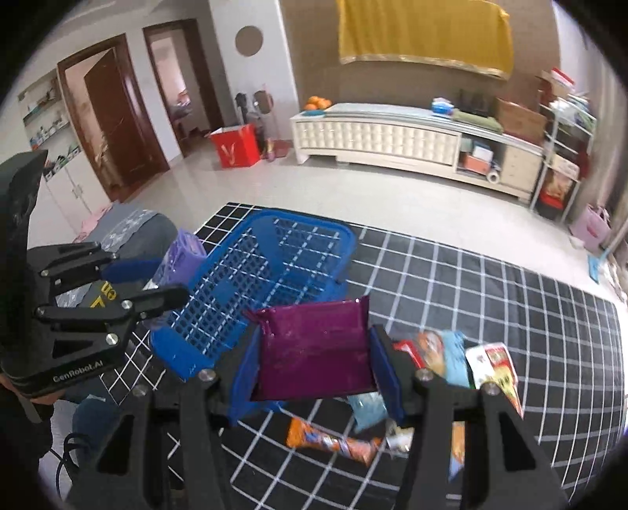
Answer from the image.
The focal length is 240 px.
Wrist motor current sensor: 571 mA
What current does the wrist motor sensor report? 571 mA
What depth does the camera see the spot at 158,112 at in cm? 185.9
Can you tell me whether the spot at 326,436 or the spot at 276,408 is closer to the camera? spot at 326,436
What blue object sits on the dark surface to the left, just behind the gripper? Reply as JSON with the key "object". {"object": "plastic basket"}
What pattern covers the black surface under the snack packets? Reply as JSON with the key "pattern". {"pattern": "grid of white lines"}
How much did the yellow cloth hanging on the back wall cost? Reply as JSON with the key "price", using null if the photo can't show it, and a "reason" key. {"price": null, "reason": "The cost of the cloth can't be told from the photo"}
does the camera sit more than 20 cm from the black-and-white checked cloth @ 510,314 yes
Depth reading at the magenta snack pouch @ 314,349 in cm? 11.9
